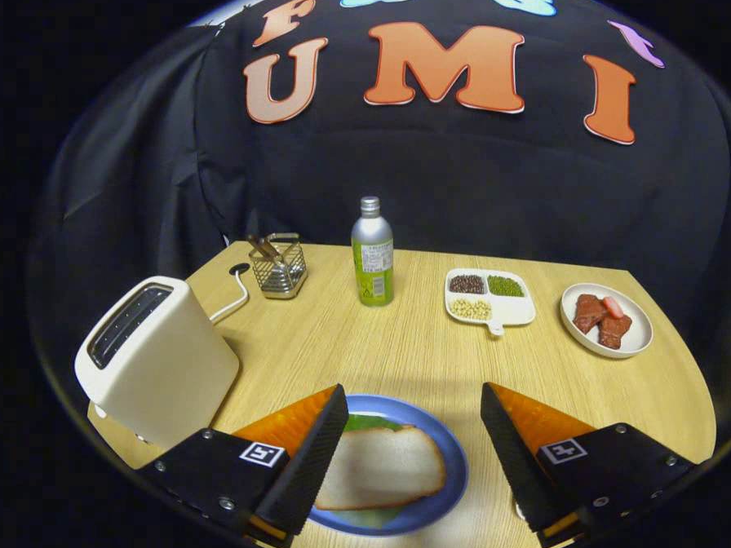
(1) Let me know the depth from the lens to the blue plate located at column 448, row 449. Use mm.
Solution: 199 millimetres
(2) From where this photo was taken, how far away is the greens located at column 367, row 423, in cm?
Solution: 24.6 centimetres
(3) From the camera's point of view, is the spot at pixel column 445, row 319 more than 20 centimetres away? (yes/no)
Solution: yes
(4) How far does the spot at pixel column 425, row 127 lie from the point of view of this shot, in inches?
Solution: 20.1 inches
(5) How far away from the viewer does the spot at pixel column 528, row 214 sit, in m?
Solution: 0.542 metres
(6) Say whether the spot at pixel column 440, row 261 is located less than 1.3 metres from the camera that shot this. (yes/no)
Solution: yes
